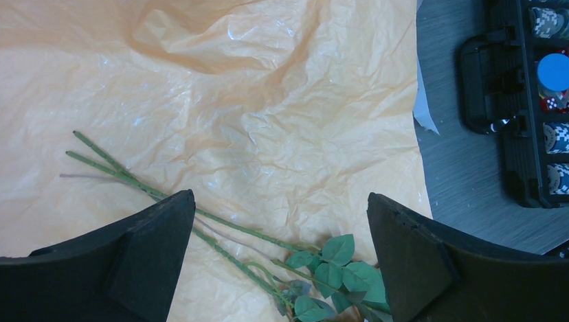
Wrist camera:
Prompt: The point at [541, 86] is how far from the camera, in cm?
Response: 38.1 cm, roughly.

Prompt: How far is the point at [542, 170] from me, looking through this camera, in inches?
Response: It's roughly 14.4 in from the lens.

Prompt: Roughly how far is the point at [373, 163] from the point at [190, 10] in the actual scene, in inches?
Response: Roughly 10.4 in in a straight line.

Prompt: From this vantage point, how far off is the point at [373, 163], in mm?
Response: The depth is 369 mm.

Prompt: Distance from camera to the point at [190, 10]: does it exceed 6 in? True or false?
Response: true

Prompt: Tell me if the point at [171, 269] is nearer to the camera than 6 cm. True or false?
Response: false

